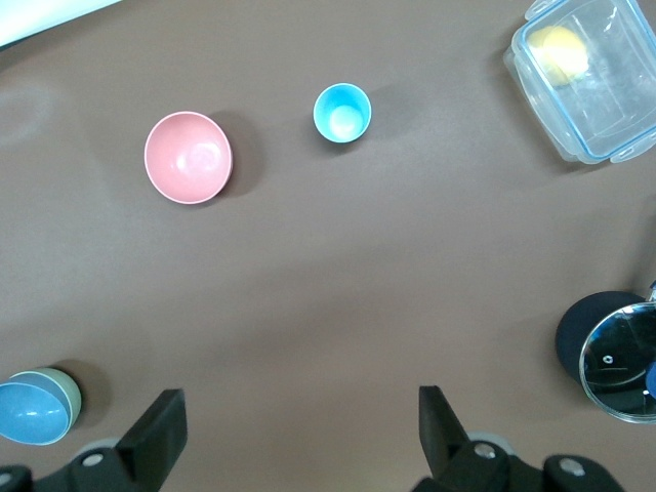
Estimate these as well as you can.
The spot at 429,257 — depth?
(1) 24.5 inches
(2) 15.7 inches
(1) 24.5 inches
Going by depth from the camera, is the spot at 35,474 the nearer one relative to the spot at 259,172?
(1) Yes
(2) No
(2) No
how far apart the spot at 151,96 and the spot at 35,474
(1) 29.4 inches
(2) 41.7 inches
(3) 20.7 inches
(1) 29.4 inches
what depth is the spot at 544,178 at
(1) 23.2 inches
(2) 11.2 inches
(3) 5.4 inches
(1) 23.2 inches
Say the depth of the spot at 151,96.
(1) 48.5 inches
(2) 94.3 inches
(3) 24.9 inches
(3) 24.9 inches
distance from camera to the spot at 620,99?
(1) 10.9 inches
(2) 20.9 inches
(2) 20.9 inches
